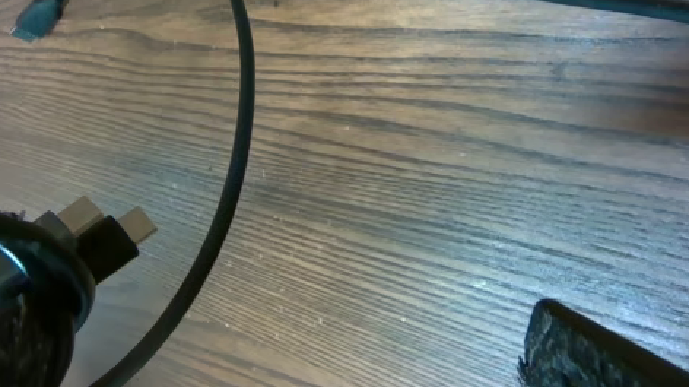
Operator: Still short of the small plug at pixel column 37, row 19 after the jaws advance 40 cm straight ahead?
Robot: No
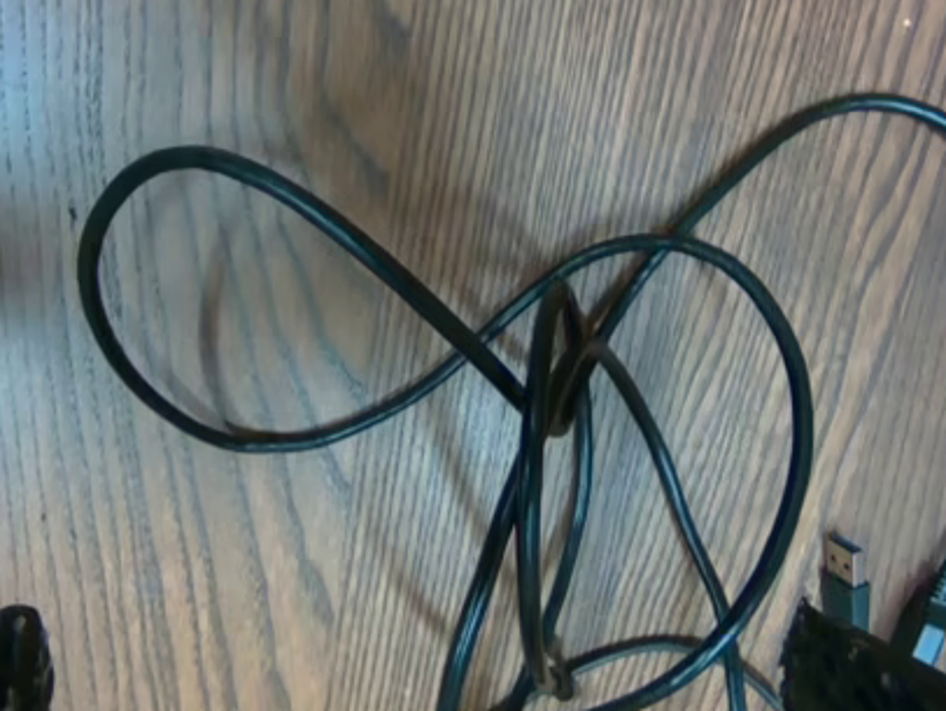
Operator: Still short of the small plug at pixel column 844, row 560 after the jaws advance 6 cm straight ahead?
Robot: Yes
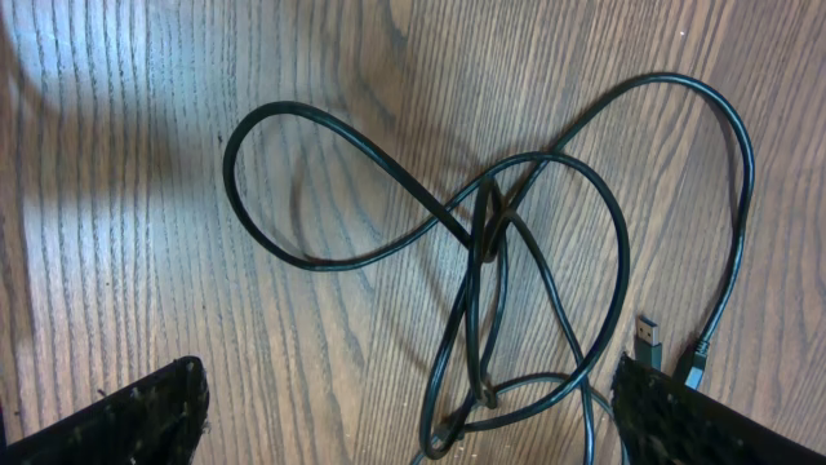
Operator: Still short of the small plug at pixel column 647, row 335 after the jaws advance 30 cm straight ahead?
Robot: No
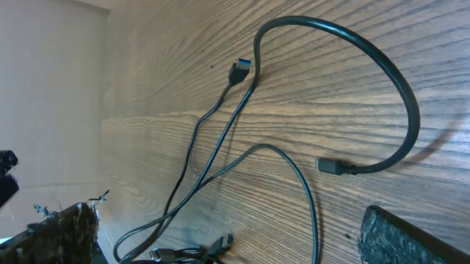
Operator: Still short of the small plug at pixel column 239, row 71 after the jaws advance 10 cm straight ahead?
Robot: Yes
